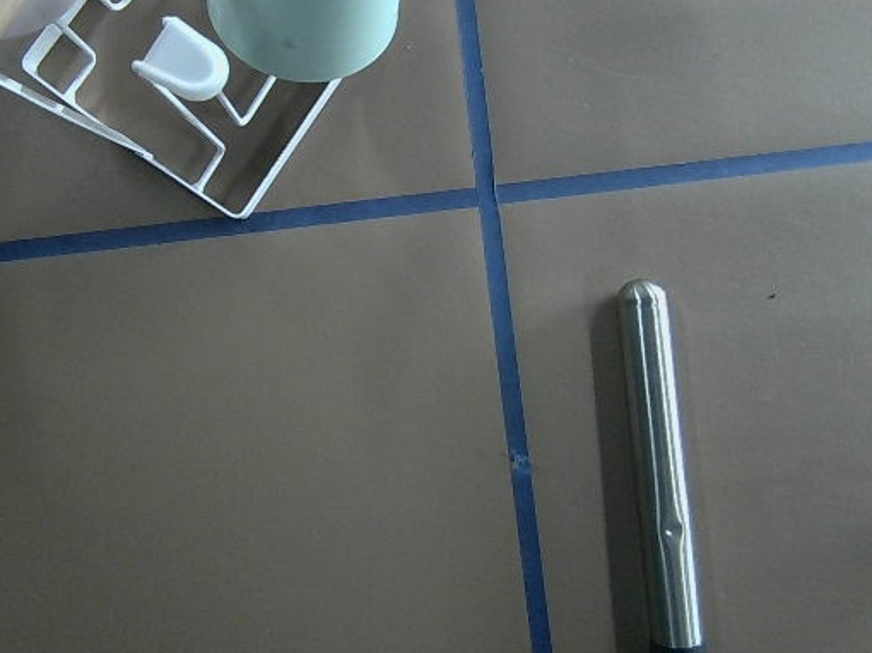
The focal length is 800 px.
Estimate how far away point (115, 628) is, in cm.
38.8
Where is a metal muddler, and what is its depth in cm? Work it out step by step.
Location: (645, 311)
Opposite edges: (636, 468), (683, 464)
Size in pixels = sqrt((683 - 636)^2 + (468 - 464)^2) = 47 px
Physical size ≈ 2.2 cm
Distance = focal length * physical size / size in pixels = 800 * 2.2 / 47 = 37.4 cm
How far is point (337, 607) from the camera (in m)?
0.390
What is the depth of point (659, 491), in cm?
37.6
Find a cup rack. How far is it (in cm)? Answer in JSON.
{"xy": [223, 147], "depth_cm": 38.0}
